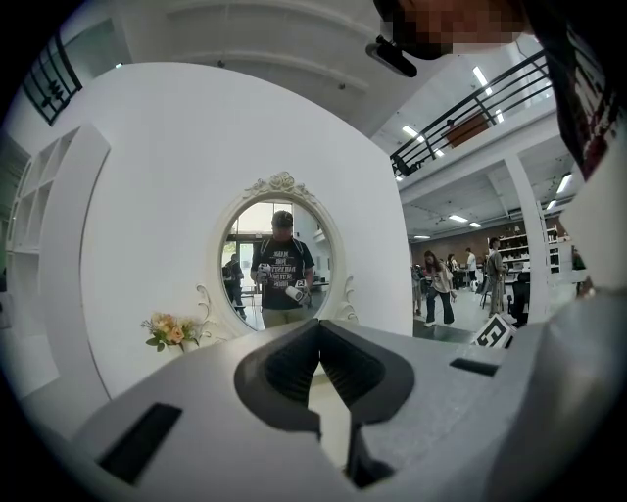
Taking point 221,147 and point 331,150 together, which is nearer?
point 221,147

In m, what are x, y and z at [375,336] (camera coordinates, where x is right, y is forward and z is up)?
(0.035, 0.076, -0.052)

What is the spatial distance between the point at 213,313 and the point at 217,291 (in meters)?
0.081

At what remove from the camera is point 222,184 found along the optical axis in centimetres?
50.1

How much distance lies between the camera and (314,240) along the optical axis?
2.132ft

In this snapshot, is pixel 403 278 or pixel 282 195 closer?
pixel 282 195

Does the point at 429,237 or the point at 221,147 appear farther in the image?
the point at 429,237

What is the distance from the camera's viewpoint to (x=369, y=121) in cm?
366.2

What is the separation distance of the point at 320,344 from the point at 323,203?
636mm

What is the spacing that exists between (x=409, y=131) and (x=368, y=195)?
19.443 ft

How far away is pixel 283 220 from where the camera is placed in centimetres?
61.0

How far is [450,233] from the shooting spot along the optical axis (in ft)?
15.281

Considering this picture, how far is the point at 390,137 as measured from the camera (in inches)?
174.76

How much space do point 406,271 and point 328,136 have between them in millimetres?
976

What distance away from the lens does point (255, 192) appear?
21.26 inches

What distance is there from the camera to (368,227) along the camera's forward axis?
30.11 inches

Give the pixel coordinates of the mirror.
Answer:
[281, 251]

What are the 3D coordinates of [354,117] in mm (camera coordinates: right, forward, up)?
(1212, 3745, 4248)
